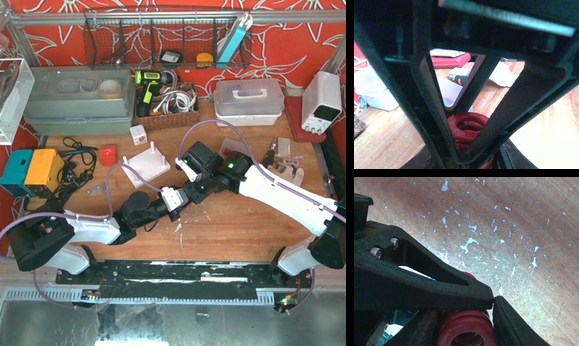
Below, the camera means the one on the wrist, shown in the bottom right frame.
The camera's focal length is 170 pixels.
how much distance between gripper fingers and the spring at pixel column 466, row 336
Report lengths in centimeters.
1.6 centimeters
